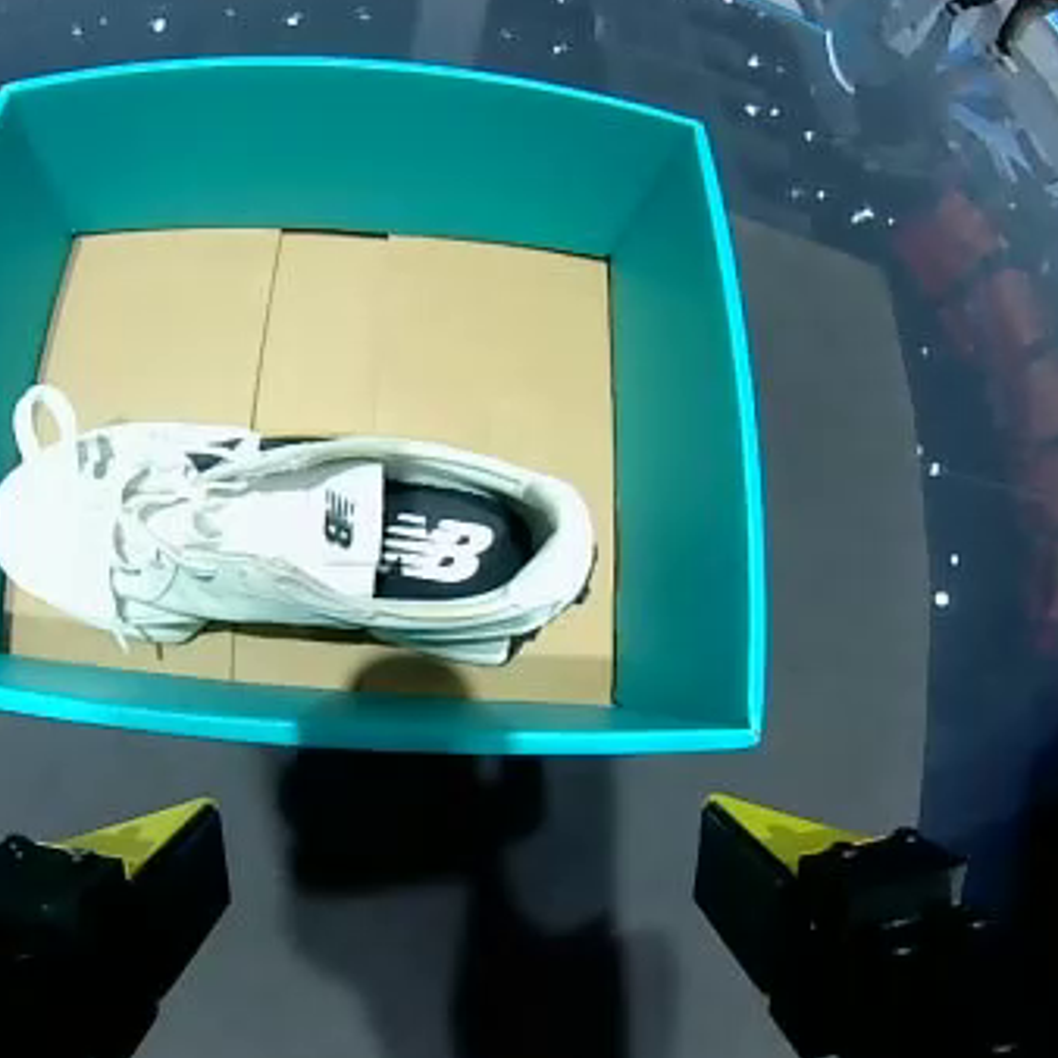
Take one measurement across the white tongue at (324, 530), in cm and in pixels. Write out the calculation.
True size ≈ 6.2 cm
Endpoints: (223, 530), (380, 530)
Size in the image = 380 - 223 = 157 px
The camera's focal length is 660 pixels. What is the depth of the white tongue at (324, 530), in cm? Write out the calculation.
Distance from the camera = focal length · true size / size in the image = 660 · 6.2 / 157 = 26.1 cm
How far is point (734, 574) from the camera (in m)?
0.248
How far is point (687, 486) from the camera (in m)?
0.292
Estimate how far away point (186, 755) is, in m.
0.329
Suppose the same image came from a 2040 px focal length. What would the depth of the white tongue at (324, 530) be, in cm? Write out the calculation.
Distance from the camera = focal length · true size / size in the image = 2040 · 6.2 / 157 = 80.6 cm
